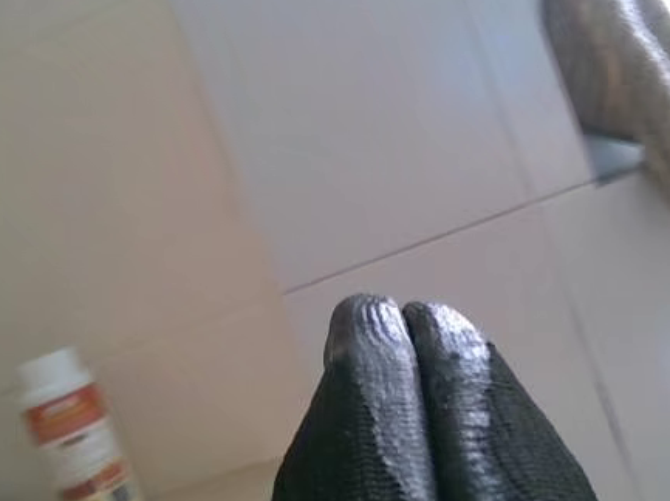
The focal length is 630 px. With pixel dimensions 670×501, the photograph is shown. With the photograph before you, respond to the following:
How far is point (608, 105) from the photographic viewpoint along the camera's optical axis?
40.9 cm

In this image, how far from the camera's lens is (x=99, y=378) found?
1.740 feet

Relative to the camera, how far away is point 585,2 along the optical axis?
0.410 m

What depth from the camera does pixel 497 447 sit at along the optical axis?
0.061 metres

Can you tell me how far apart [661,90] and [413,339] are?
15.15 inches

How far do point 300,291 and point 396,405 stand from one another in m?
0.418

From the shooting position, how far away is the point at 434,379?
7.0cm

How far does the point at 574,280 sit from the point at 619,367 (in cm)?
7.0

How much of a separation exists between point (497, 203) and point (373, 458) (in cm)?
39.7

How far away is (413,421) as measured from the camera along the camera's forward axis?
0.065 metres

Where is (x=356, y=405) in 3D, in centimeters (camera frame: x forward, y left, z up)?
(6.5, -0.2, -1.6)

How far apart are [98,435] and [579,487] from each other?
458 millimetres

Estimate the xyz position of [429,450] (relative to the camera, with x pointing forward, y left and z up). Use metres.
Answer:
(0.063, -0.010, -0.020)

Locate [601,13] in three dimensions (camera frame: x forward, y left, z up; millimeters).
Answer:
(409, -176, 157)

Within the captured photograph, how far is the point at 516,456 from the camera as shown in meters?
0.061

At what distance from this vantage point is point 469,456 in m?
0.061

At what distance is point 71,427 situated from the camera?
459 millimetres

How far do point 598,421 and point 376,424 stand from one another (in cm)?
43.3
